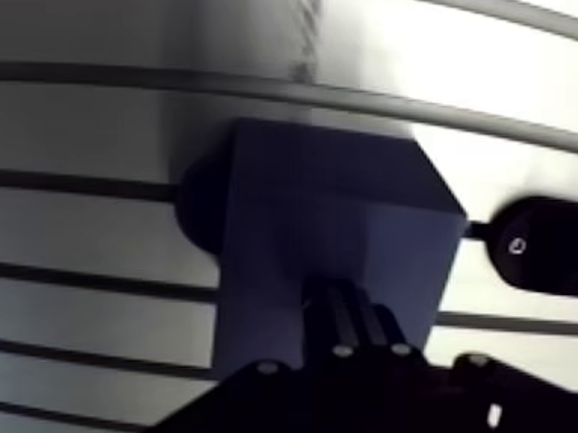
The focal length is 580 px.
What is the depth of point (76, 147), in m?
0.237
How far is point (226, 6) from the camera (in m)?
0.206
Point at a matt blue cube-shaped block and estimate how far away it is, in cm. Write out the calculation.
Location: (345, 214)
Opposite edges: (222, 246), (450, 268)
Size in the image = √((450 − 222)² + (268 − 246)²) = 229 px
Actual size ≈ 7.3 cm
Distance from the camera = focal length × actual size ÷ size in the image = 580 × 7.3 ÷ 229 = 18.5 cm
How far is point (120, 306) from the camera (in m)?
0.278
